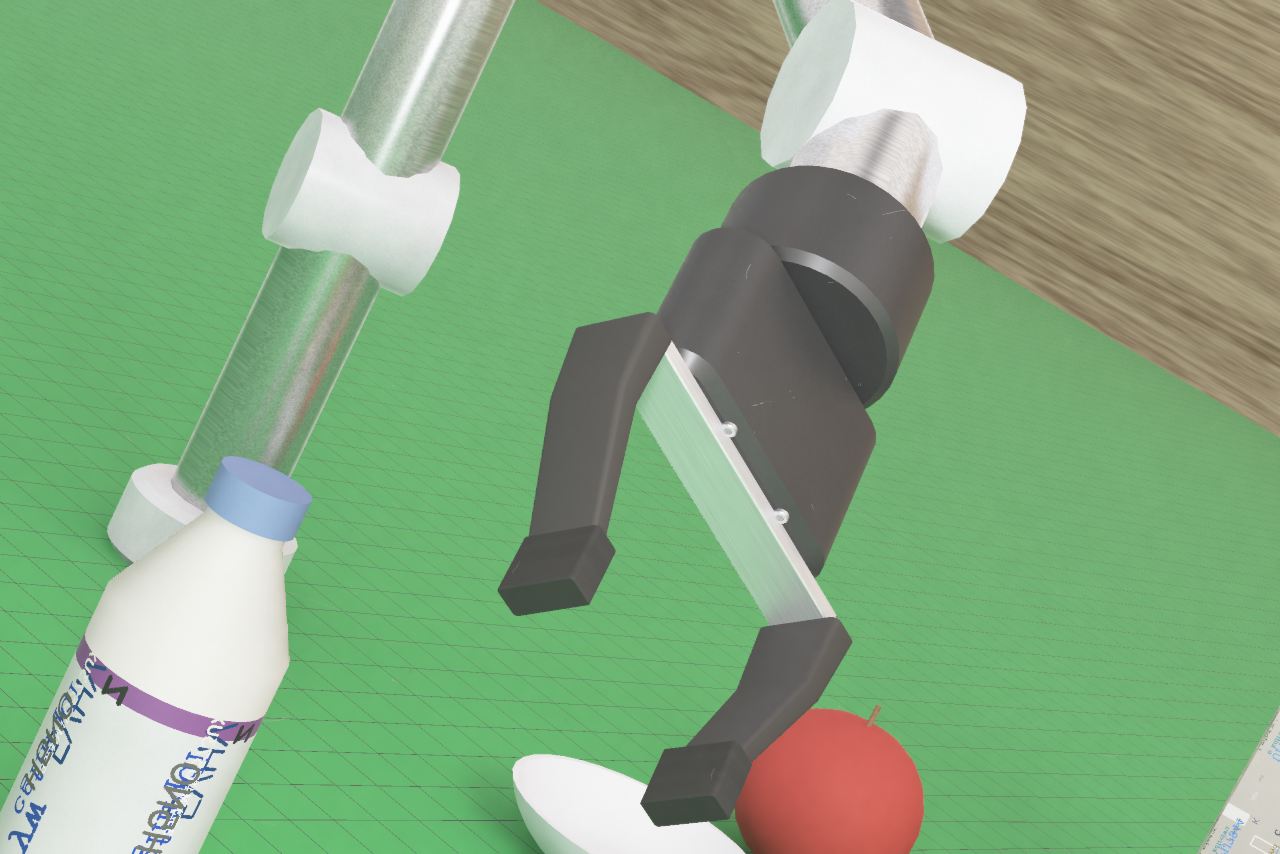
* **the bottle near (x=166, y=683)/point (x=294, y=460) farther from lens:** point (x=294, y=460)
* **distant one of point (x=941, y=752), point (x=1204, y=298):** point (x=1204, y=298)
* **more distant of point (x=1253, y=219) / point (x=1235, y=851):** point (x=1253, y=219)
